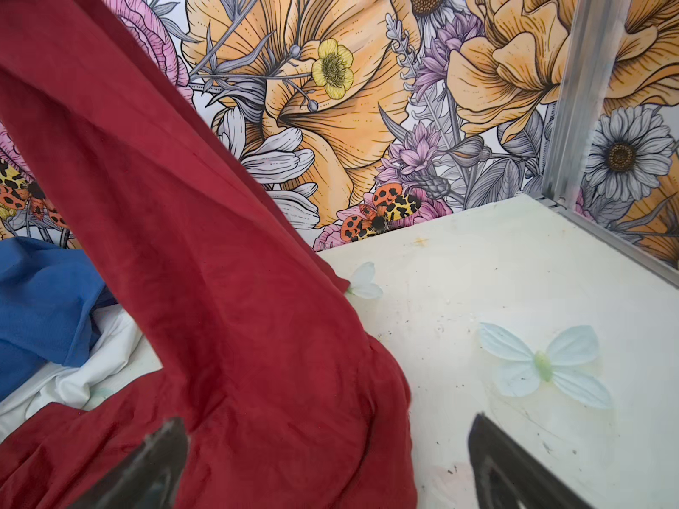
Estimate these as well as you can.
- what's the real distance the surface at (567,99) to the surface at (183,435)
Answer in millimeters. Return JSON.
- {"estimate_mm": 600}
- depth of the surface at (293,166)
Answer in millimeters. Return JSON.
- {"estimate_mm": 470}
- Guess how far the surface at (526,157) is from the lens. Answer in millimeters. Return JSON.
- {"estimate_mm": 511}
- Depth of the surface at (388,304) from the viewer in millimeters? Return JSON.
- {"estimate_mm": 383}
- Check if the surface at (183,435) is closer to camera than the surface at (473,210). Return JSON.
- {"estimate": true}
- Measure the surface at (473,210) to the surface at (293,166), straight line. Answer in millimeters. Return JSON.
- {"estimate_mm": 317}
